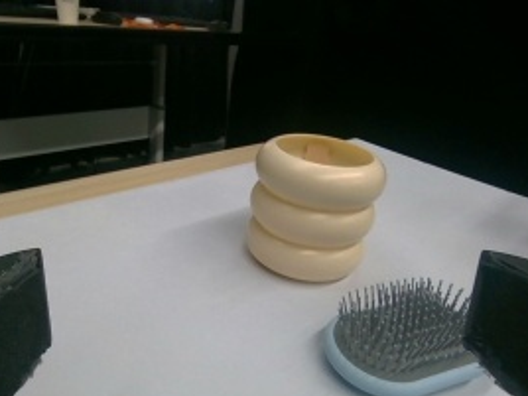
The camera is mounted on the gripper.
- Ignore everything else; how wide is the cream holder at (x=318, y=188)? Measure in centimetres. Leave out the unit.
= 9.7
